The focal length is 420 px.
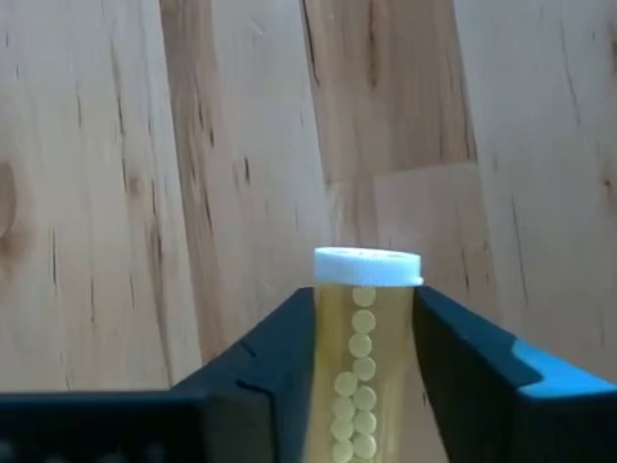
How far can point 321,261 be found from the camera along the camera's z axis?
102 millimetres

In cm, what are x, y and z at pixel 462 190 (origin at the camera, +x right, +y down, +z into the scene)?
(4.3, -1.1, 11.4)

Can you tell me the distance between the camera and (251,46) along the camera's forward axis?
0.416 feet

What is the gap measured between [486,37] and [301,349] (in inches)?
3.91

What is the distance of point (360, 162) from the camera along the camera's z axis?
0.393 ft

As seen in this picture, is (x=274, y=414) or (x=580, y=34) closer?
(x=274, y=414)

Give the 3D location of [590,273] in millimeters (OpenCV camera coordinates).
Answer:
(76, 11, 108)

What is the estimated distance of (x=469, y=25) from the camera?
11.5 centimetres

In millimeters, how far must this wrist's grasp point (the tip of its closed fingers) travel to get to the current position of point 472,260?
31

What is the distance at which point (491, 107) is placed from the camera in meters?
0.113

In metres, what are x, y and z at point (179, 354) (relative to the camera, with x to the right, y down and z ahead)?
(-0.039, 0.037, 0.129)

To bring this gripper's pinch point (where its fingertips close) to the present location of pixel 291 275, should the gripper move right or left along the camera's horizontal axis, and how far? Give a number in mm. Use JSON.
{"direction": "left", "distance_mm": 21}

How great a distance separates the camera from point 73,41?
0.453 feet

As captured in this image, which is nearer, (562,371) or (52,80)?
(562,371)

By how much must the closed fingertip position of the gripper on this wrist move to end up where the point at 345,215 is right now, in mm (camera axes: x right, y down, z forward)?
(-6, -23, 12)

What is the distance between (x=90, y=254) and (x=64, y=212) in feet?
0.053

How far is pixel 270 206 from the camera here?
124 mm

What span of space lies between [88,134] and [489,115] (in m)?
0.123

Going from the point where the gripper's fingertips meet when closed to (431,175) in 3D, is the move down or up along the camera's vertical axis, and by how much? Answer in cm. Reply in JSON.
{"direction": "up", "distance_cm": 3.4}

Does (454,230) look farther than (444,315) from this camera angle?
Yes

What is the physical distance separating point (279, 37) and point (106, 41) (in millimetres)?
57

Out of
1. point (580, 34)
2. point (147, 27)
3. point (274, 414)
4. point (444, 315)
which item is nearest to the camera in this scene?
point (274, 414)

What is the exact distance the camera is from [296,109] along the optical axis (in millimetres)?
124

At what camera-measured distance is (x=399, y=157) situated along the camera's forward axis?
0.387 feet

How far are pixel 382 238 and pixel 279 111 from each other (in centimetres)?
4.8

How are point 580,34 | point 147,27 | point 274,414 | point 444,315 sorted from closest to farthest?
point 274,414
point 444,315
point 580,34
point 147,27

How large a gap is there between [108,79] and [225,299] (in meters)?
0.079
